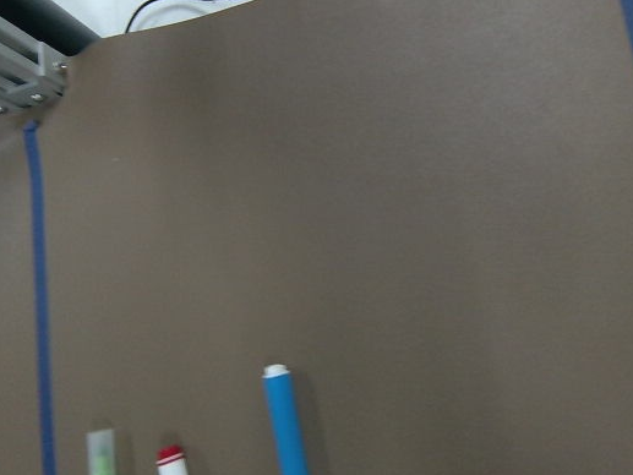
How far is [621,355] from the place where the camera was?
11.57 inches

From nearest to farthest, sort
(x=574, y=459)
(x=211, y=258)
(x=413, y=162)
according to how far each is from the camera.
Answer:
(x=574, y=459) → (x=413, y=162) → (x=211, y=258)

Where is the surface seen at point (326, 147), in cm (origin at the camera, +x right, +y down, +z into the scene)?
(0.6, -5.7, 35.4)

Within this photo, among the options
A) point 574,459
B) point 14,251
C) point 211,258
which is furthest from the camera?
point 14,251

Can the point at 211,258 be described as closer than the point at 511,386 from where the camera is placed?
No

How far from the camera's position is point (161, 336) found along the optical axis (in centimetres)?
36.7

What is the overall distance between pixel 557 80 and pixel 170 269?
26.4cm

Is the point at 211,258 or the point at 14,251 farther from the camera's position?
the point at 14,251

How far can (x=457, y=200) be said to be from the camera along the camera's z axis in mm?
328

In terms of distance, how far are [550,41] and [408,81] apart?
0.277ft

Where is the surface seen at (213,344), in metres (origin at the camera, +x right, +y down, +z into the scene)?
(-0.064, 0.067, 0.356)

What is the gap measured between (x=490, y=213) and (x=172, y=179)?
0.207 m

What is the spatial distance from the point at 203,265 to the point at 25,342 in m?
0.142

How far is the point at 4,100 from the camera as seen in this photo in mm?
405

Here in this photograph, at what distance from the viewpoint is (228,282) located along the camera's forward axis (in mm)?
359

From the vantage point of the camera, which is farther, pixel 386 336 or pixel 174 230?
pixel 174 230

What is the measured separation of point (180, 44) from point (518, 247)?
263 millimetres

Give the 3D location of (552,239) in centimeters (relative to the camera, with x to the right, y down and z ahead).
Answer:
(13.1, 0.1, 31.1)

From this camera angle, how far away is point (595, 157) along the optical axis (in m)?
0.310

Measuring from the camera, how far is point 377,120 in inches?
13.68

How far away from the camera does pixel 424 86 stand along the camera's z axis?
1.123 ft

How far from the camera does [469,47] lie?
33.8 cm

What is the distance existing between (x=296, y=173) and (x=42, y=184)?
7.55 inches
